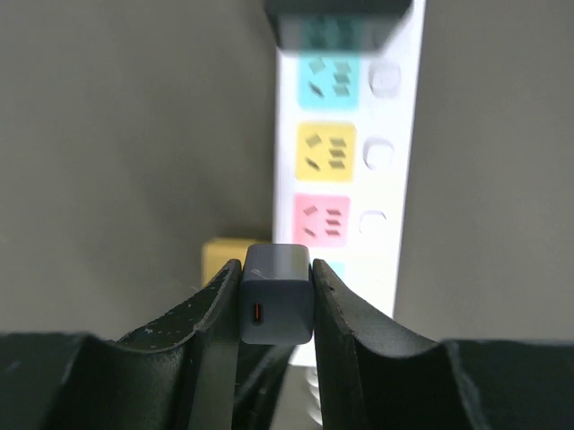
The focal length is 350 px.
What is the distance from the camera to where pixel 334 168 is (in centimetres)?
20.7

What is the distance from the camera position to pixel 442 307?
25.4 cm

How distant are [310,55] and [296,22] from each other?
0.046 metres

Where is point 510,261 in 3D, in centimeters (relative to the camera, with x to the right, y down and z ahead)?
(15.7, 3.0, 24.4)

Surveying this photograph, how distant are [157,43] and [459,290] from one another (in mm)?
268

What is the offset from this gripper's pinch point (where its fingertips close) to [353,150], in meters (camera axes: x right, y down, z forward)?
(0.043, -0.060, 0.055)

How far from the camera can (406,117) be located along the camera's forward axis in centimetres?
19.8

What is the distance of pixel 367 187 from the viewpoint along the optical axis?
208 millimetres

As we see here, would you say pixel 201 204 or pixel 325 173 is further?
pixel 201 204

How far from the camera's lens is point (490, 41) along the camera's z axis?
0.704ft

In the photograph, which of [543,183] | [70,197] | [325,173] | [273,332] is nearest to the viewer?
[273,332]

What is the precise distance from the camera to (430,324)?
25.8 cm

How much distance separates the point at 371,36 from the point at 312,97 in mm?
46

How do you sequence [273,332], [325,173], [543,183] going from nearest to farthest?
[273,332]
[325,173]
[543,183]

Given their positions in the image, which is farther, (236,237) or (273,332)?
(236,237)

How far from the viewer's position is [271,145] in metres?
0.237

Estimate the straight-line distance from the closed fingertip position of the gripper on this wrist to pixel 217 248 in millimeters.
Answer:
92

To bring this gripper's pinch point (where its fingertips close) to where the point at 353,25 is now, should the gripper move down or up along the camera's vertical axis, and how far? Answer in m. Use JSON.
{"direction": "up", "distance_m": 0.103}

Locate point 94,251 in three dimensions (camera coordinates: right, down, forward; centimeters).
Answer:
(-14.5, 2.5, 26.3)

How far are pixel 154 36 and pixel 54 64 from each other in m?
0.073

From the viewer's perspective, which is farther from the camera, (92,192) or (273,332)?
(92,192)

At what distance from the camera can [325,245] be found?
21.8 cm

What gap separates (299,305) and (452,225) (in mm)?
185

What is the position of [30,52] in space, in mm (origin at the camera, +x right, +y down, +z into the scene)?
(-173, -112, 234)

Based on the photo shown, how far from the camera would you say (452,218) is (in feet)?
0.787

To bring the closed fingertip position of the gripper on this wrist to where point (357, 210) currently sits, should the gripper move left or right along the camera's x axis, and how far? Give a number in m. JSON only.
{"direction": "right", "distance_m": 0.046}

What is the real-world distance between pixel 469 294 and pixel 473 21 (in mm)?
181
